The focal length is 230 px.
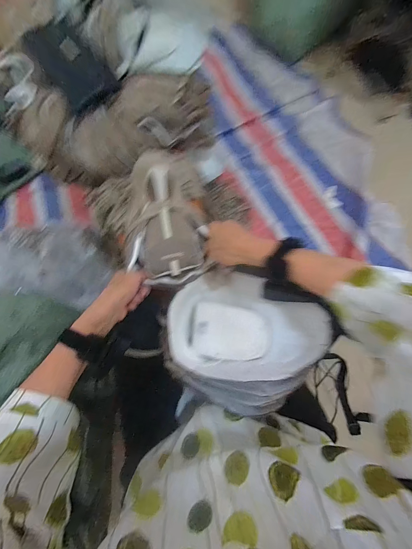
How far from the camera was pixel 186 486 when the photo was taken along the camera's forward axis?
0.250m

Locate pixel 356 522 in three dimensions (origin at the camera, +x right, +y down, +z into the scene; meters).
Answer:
(0.097, 0.160, 0.148)

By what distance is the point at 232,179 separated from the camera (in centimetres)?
93.5

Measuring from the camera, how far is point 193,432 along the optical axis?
34.0 cm

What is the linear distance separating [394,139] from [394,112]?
115 millimetres

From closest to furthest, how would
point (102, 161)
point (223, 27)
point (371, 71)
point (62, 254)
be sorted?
point (102, 161) < point (62, 254) < point (371, 71) < point (223, 27)

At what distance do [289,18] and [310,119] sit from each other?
17.56 inches

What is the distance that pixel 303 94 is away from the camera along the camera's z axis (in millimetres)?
1042

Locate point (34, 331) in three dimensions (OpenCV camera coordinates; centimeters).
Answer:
(-34.8, 11.5, 46.7)

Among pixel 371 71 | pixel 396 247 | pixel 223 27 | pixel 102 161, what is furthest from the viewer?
pixel 223 27

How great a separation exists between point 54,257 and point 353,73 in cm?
141.0

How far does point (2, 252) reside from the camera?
1.763ft

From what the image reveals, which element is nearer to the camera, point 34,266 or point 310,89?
point 34,266

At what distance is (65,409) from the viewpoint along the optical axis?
0.277 m

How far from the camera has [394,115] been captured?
1.011 meters

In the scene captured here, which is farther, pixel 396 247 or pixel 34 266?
pixel 396 247

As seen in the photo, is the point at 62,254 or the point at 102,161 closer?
the point at 102,161

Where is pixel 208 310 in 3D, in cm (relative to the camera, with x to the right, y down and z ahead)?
(0.5, 6.3, 41.0)

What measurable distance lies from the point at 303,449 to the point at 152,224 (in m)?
0.362

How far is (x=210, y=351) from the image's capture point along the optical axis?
1.265 ft

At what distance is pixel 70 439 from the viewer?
0.276 metres

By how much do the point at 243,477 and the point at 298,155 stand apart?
1.073 m

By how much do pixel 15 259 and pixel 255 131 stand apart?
0.999 meters
